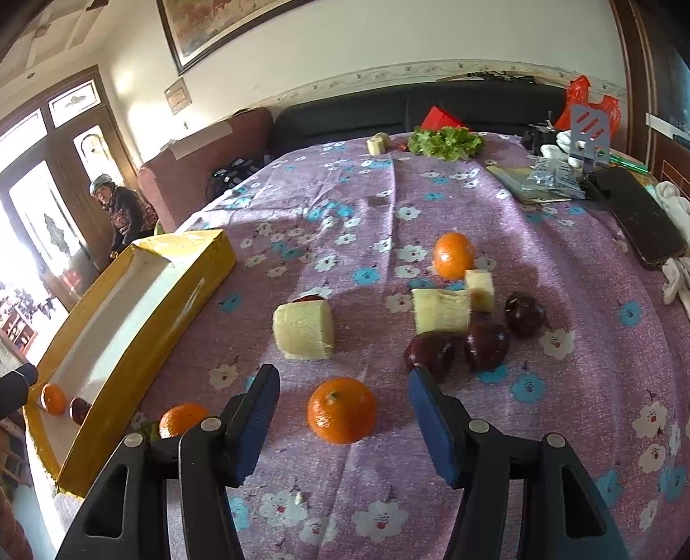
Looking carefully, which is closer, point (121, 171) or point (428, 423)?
point (428, 423)

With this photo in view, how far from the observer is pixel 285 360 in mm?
182

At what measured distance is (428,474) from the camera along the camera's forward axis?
106mm

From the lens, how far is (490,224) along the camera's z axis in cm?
23.9

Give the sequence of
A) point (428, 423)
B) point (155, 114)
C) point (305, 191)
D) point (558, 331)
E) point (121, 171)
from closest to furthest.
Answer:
1. point (428, 423)
2. point (558, 331)
3. point (305, 191)
4. point (155, 114)
5. point (121, 171)

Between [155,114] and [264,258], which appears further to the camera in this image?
[155,114]

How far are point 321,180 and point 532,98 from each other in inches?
49.30

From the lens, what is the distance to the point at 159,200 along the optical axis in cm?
111.3

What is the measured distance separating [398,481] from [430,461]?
0.019 metres

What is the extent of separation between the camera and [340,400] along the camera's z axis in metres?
0.121

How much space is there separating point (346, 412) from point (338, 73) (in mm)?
1806

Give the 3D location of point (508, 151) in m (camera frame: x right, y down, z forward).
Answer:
(0.284, -0.229, 0.387)

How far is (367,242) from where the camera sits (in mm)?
262

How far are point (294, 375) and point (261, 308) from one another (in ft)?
0.258

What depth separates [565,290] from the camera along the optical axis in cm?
14.9

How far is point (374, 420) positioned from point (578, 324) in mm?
141

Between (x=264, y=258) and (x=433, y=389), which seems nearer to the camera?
(x=433, y=389)

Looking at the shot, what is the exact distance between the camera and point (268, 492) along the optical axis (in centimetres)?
11.3

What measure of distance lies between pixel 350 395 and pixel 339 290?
0.108 m

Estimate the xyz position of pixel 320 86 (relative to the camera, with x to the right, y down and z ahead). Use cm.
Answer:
(-14.8, -121.9, 142.7)

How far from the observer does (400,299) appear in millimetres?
199

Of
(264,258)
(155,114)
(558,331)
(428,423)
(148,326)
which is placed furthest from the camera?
(155,114)

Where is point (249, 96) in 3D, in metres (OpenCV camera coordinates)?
(-0.679, -1.344, 1.615)
